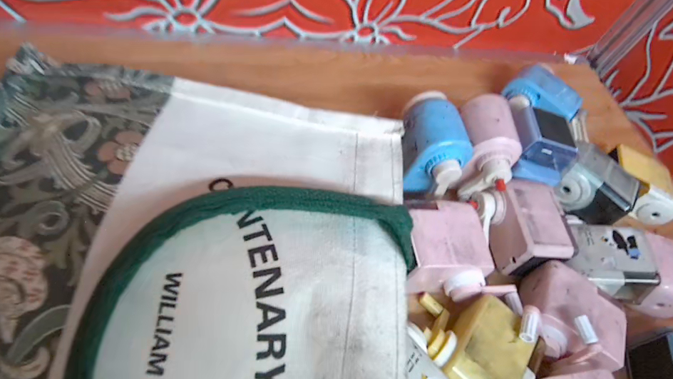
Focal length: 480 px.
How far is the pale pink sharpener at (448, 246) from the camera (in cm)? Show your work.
True size ≈ 6.5 cm
Edge pixels: (447, 201), (450, 279)
Size in pixels = √((450 − 447)² + (279 − 201)²) = 78 px
Distance = focal length × true size ÷ size in pixels = 480 × 6.5 ÷ 78 = 40.0 cm
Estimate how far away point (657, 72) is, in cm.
75.3
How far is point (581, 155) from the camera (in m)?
0.522
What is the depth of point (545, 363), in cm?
40.2
